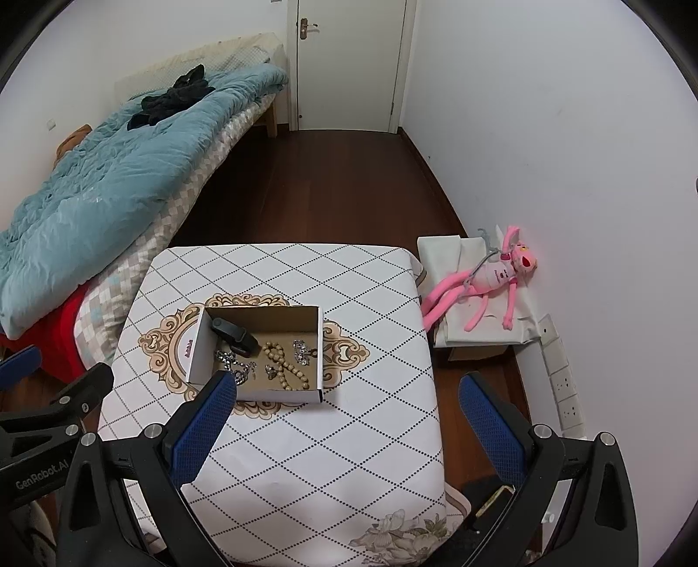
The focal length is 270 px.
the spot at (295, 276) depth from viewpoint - 0.49 metres
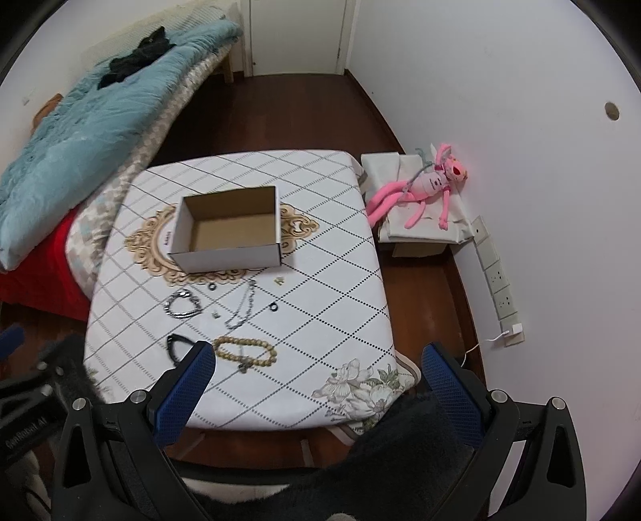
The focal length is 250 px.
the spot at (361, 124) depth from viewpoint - 1.40 metres
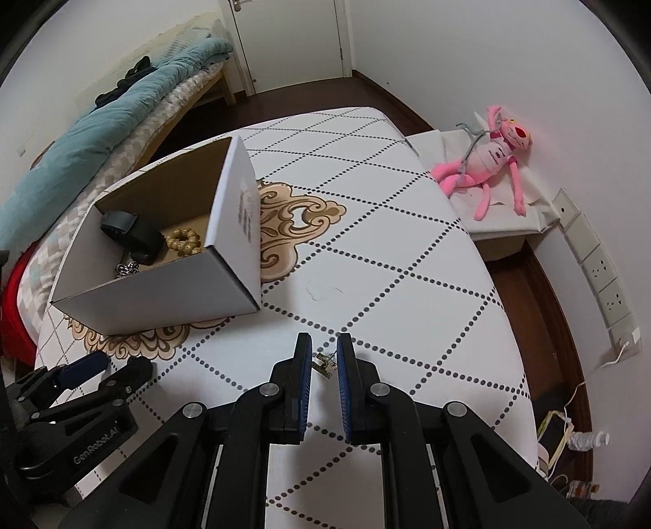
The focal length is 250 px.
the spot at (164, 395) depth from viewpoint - 0.14 metres
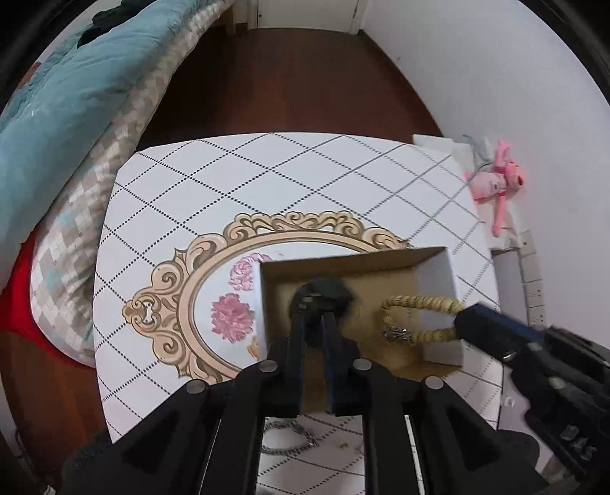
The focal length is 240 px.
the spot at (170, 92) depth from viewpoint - 0.86 metres
